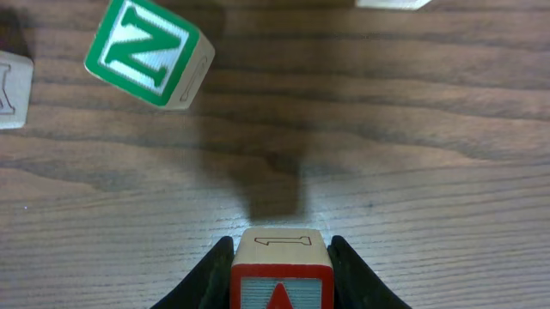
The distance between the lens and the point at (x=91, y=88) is twelve centimetres.
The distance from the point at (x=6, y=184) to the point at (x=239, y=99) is eleven centimetres.
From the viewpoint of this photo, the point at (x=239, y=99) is twelve centimetres away.
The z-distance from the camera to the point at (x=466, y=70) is thirteen centimetres.
